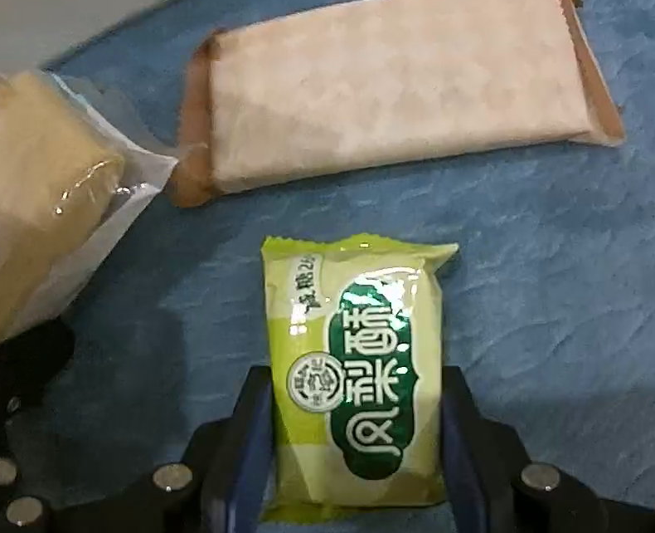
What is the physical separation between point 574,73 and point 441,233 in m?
0.06

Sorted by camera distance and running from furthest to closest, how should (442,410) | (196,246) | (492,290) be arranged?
(196,246) > (492,290) > (442,410)

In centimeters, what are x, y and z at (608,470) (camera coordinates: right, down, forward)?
(7.1, 5.3, 10.9)

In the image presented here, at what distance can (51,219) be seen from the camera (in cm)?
12.8

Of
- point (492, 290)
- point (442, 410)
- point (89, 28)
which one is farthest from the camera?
point (89, 28)

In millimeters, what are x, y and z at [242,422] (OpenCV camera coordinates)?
(-17, 30, 95)

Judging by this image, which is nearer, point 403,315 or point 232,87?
point 403,315

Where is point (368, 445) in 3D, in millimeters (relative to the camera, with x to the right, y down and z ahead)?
(8, 38, 104)

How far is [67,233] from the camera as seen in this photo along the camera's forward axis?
0.426 ft

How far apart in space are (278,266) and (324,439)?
0.04m

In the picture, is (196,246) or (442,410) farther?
(196,246)

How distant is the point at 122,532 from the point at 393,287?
7.4cm

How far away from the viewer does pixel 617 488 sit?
0.351 feet

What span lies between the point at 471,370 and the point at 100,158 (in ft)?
0.38

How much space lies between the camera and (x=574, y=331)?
0.12m

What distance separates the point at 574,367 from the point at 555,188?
4.8cm

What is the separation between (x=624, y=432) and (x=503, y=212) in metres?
0.07

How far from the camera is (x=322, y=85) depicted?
0.14 metres

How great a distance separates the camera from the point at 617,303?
0.12 m

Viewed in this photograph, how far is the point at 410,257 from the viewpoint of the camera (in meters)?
0.11

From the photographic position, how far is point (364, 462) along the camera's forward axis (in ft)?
0.34

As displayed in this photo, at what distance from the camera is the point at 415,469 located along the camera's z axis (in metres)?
0.10

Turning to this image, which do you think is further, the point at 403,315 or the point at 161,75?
the point at 161,75
